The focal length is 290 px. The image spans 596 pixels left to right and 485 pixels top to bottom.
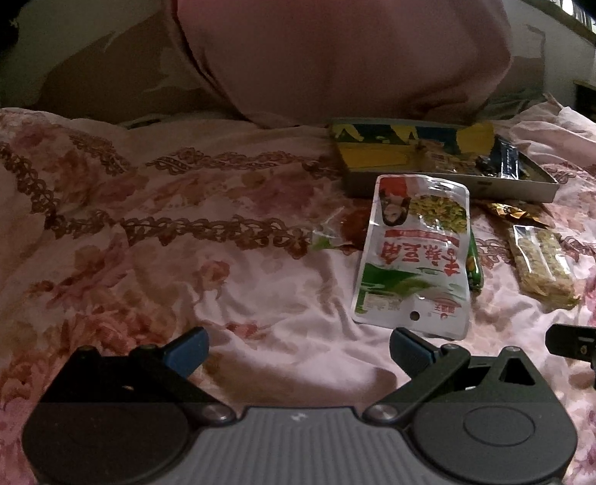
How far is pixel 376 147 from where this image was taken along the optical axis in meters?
0.46

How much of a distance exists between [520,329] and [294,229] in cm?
22.9

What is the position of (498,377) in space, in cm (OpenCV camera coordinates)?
(6.3, 4.1, 6.5)

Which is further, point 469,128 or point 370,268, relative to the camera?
point 469,128

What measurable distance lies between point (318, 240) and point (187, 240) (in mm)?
132

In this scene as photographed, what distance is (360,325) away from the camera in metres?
0.19

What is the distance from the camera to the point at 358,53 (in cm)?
55.9

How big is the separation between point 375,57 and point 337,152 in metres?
0.38

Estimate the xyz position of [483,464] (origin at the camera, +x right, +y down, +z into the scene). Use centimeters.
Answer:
(3.6, 4.1, 3.3)

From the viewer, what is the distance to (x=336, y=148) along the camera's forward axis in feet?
1.29

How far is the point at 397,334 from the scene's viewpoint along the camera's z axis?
0.13m

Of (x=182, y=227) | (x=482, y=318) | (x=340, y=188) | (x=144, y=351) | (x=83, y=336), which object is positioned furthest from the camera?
(x=340, y=188)

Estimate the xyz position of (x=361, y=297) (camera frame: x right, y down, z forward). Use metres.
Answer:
(0.048, 0.041, 0.209)

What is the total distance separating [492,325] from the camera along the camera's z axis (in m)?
0.18

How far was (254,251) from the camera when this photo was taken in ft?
0.84

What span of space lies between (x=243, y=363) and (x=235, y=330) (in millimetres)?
33

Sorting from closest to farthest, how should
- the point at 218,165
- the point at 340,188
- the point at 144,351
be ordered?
the point at 144,351
the point at 340,188
the point at 218,165

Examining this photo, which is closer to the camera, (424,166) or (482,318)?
(482,318)

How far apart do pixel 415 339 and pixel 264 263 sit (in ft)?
0.50

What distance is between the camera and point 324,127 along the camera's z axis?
1.796 ft

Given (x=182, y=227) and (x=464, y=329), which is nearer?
(x=464, y=329)

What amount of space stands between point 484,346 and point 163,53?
0.95 m

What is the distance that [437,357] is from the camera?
0.09 m
